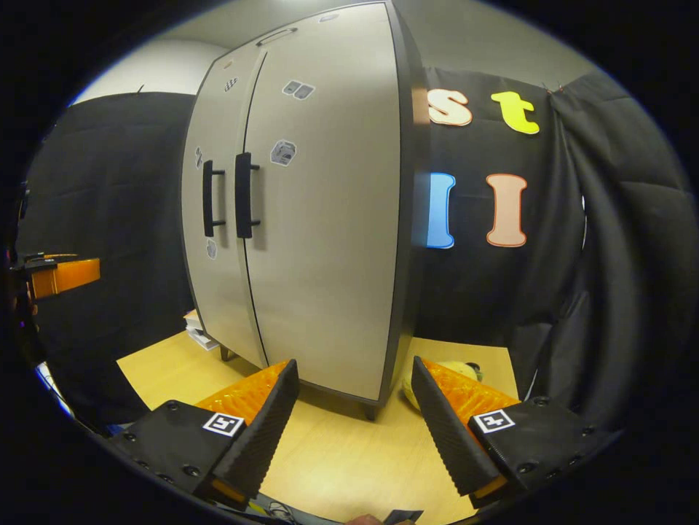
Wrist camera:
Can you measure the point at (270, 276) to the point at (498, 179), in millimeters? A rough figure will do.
830
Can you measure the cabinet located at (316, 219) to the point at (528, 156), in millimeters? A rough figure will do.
905
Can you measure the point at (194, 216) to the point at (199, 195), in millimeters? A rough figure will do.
57
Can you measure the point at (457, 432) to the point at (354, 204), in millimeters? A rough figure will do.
270
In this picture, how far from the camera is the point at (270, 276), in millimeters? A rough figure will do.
364
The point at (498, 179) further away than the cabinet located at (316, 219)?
yes
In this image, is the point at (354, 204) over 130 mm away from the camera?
yes
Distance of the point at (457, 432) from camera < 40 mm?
no
